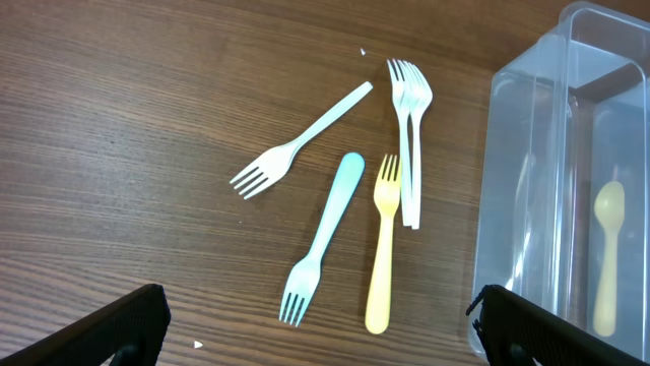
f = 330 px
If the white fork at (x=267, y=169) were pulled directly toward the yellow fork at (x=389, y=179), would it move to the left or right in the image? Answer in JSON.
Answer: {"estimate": "right"}
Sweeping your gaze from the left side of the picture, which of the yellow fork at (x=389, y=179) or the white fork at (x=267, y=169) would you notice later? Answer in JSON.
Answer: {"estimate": "the yellow fork"}
